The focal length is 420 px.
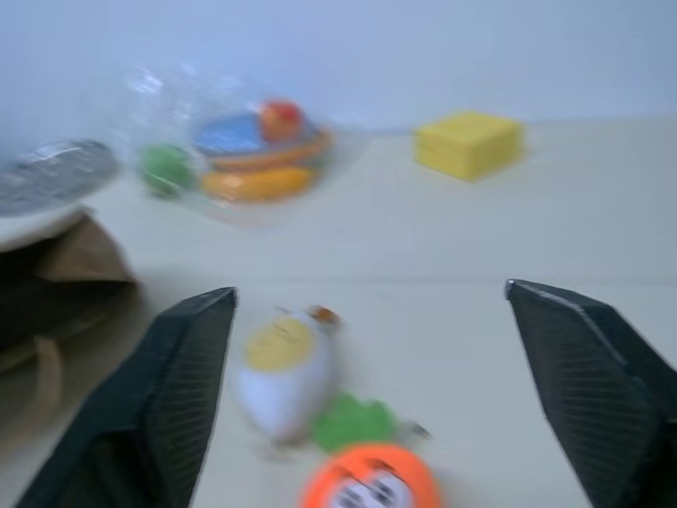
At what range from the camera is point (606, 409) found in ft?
0.218

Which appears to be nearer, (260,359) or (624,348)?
(624,348)

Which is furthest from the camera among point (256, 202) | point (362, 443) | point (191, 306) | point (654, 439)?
point (256, 202)

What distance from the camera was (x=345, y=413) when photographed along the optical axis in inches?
9.59

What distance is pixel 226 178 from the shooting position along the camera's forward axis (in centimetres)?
53.0

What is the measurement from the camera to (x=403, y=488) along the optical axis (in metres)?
0.174

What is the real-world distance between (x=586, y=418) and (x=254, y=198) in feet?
1.573

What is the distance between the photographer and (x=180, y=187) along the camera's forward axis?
1.858 feet

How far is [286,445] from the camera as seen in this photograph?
238 mm

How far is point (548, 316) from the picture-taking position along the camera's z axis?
0.274ft

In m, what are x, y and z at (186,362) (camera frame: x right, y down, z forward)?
(-0.025, 0.018, 0.071)

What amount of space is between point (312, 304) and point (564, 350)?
0.270 meters

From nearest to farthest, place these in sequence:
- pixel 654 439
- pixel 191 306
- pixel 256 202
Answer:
pixel 654 439 < pixel 191 306 < pixel 256 202

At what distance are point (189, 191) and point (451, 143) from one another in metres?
0.342

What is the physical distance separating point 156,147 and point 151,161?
0.80 inches

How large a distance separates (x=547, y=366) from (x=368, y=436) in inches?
6.50

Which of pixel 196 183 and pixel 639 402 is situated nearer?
pixel 639 402

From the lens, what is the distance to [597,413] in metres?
0.069

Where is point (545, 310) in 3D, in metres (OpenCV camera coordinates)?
(0.043, 0.012, 0.085)

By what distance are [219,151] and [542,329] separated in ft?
1.693

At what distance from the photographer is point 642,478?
61 mm

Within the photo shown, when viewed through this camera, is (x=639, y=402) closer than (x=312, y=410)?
Yes

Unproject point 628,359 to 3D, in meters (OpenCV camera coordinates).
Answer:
(0.046, 0.016, 0.063)
